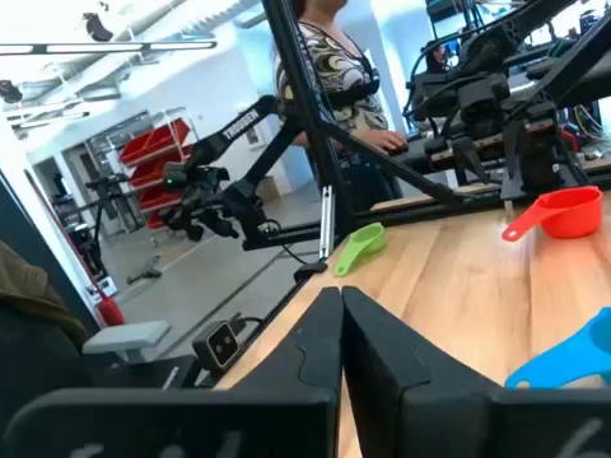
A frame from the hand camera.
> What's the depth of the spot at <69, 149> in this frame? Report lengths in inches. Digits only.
180.4
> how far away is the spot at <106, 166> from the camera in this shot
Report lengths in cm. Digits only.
470.3
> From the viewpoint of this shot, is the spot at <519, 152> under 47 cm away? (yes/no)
no
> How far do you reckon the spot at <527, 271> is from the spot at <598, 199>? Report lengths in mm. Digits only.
138
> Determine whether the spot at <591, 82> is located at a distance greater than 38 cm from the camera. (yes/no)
yes
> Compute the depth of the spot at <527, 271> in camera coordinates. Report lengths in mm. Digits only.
481
